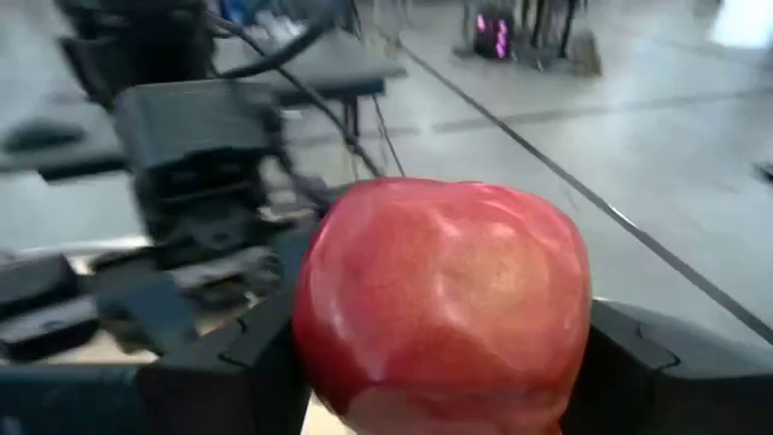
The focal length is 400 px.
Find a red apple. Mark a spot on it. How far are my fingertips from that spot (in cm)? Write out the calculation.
Where the fingertips would meet: pixel (426, 286), depth ≈ 10.9 cm
Red apple: pixel (441, 314), depth ≈ 6.2 cm
Forward = object depth - fingertip depth = 6.2 - 10.9 = -4.7 cm
Right of the fingertips ≈ -0.2 cm
Down from the fingertips ≈ -0.4 cm
Total distance = sqrt(forward^2 + right^2 + down^2) = sqrt((-4.7)^2 + (-0.2)^2 + (-0.4)^2) = 4.7 cm
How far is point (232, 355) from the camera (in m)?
0.06
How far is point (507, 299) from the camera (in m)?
0.06
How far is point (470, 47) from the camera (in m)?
4.16
